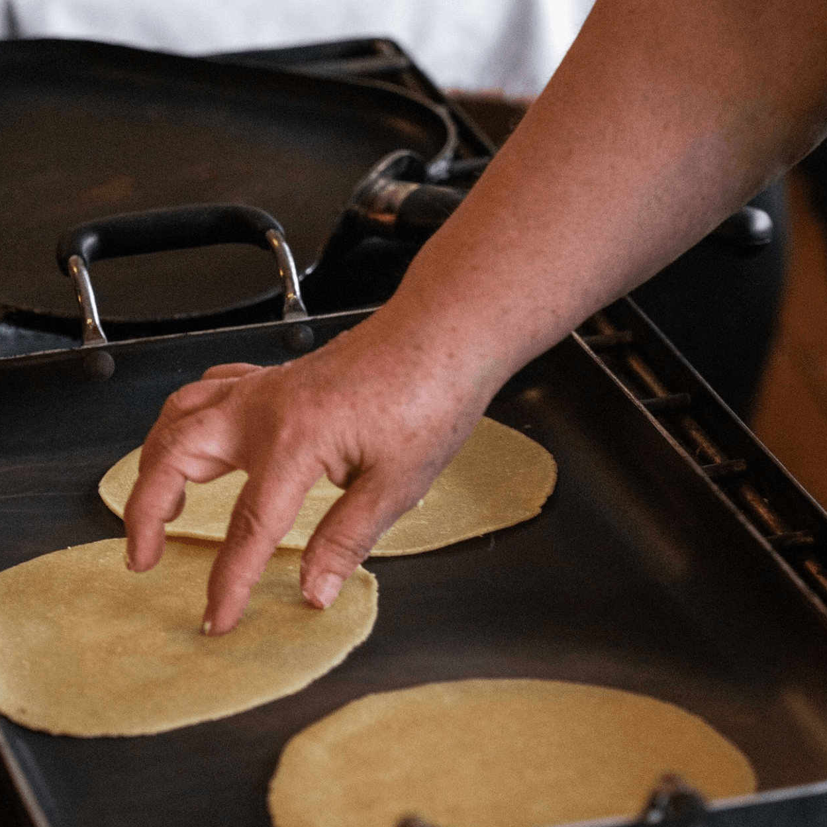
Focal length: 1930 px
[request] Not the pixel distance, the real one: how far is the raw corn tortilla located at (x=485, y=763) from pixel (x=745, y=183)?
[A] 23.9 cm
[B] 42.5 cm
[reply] A
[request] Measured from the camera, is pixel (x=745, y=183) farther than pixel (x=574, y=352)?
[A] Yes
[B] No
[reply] B
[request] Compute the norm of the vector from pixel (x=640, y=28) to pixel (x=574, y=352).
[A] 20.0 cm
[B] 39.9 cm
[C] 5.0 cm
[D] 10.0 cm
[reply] A
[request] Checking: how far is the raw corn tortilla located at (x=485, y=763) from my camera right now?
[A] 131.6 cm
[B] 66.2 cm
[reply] B
